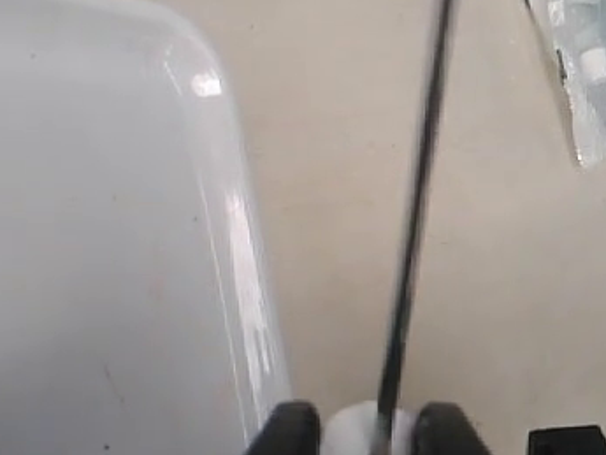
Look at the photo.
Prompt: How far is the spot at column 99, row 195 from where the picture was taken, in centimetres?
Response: 26.5 centimetres from the camera.

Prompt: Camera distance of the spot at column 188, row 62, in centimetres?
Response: About 30.1 centimetres.

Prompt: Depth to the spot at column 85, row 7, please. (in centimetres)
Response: That's 26.8 centimetres.

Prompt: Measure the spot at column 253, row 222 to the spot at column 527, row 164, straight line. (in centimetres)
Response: ~31.7 centimetres

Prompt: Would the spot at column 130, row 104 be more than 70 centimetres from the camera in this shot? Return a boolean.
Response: False

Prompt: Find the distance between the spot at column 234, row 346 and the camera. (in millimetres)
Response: I'd estimate 298 millimetres.

